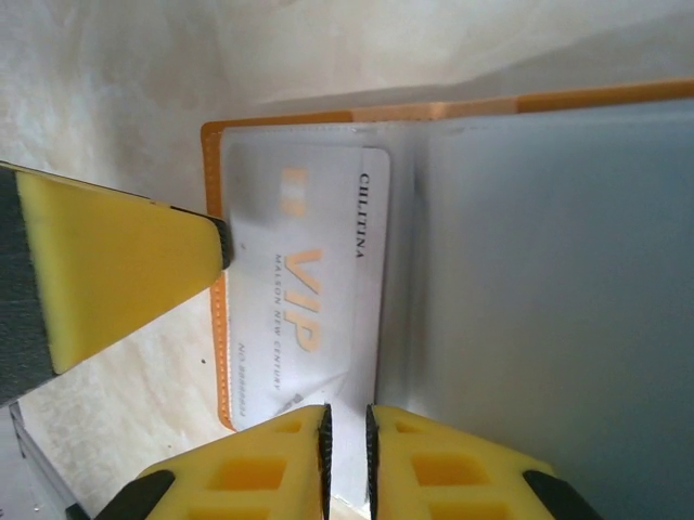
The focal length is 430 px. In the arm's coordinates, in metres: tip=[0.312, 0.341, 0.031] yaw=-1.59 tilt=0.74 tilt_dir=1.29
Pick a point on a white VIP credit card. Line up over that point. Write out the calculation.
White VIP credit card: at (307, 205)
Where the gripper would land: (365, 414)
Gap right in the image ≈ -0.019 m
Gap up in the image ≈ 0.047 m
Image right, in the arm's axes = (cos(yaw), sin(yaw)) = (cos(-1.59), sin(-1.59)) = (-0.019, -1.000)
Image up, in the arm's axes = (-sin(yaw), cos(yaw)) = (1.000, -0.019)
Move = gap right × image right + gap up × image up = -0.019 × (-0.019, -1.000) + 0.047 × (1.000, -0.019) = (0.047, 0.018) m
Target = tip + move = (0.312, 0.341) + (0.047, 0.018) = (0.359, 0.359) m
Length of the move = √(0.047² + 0.018²) = 0.050 m
Lined up before moving (within 0.02 m)? 0.050 ≥ 0.02, so no
